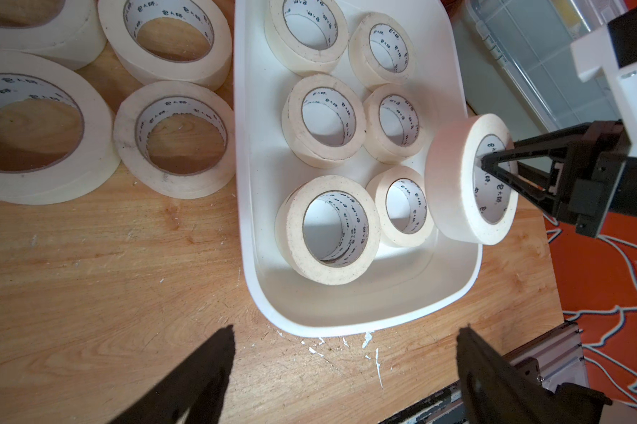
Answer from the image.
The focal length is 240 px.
Where is the tape roll seen at column 165, row 99 left-right relative to the gripper fingers, and how far?
180 millimetres to the left
how far is the tape roll seen at column 165, row 99 off the gripper line vertically in the hand cam
66 millimetres up
Tool tip moves 94 millimetres along its heading. Still short of the tape roll seen at column 165, row 99 afterwards?
yes
